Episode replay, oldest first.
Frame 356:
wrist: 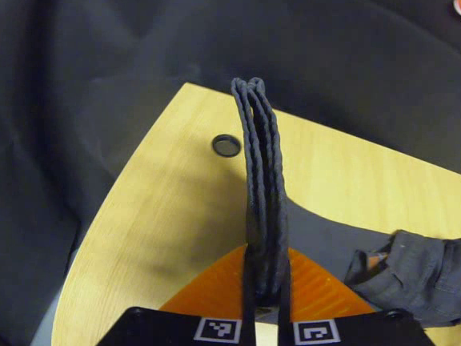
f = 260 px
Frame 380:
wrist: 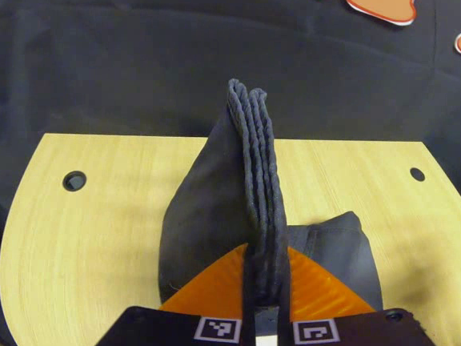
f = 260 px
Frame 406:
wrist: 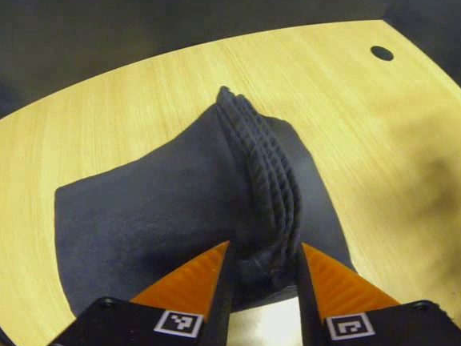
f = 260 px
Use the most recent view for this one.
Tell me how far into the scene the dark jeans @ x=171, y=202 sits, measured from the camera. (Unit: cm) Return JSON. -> {"value_cm": 26.8}
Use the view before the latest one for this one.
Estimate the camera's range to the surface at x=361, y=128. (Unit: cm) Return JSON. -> {"value_cm": 56.9}
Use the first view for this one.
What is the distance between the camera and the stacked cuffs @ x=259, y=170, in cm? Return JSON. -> {"value_cm": 14.0}
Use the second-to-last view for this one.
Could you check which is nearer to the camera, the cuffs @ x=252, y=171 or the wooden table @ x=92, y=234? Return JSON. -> {"value": "cuffs"}
